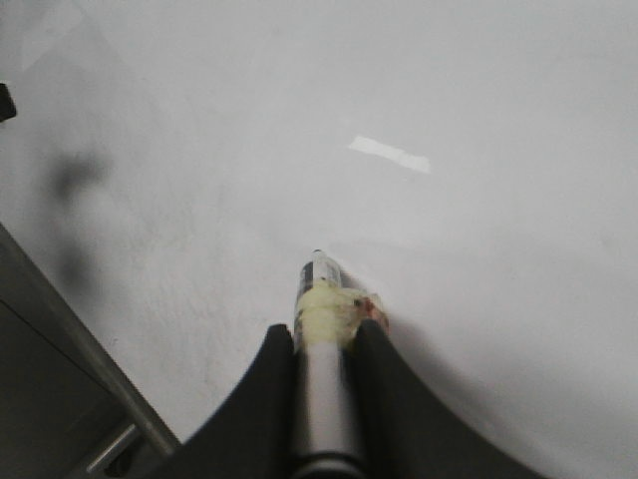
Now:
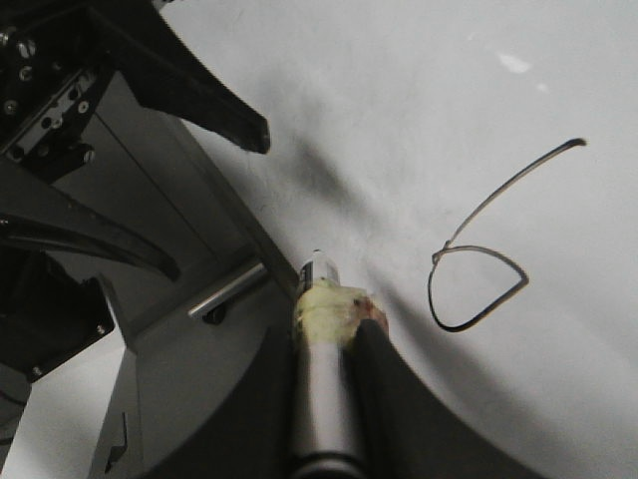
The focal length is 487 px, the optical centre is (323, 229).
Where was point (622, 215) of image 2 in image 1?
[377, 302]
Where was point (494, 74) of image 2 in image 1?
[273, 197]
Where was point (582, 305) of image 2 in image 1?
hidden
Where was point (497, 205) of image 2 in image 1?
hidden
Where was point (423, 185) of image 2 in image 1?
[240, 298]
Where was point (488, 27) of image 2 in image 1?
[261, 159]
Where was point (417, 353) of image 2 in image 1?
hidden
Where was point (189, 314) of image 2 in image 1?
[88, 471]
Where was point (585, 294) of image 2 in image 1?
hidden
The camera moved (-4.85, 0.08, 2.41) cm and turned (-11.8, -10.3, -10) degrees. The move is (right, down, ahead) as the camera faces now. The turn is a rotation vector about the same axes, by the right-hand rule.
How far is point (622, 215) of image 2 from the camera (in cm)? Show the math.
Match in image 1: (377, 302)
Lens distortion: small
Corrected for the turn = (377, 302) rotated by (11.8, 10.3, 10) degrees = (462, 218)
Shift in x = 462 - 622 = -160 px
Pixels from centre = 462 - 323 = 139 px
Depth = (focal length * move right - pixels from centre * move ahead) / shift = (487 * (-4.85) - 139 * 2.41) / (-160) = (-2361.95 - 334.99) / (-160) = -2696.94 / (-160) = 16.9 cm
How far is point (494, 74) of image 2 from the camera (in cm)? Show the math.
Match in image 1: (273, 197)
Lens distortion: small
Corrected for the turn = (273, 197) rotated by (11.8, 10.3, 10) degrees = (376, 93)
Shift in x = 376 - 494 = -118 px
Pixels from centre = 376 - 323 = 53 px
Depth = (focal length * move right - pixels from centre * move ahead) / shift = (487 * (-4.85) - 53 * 2.41) / (-118) = (-2361.95 - 127.73) / (-118) = -2489.68 / (-118) = 21.1 cm
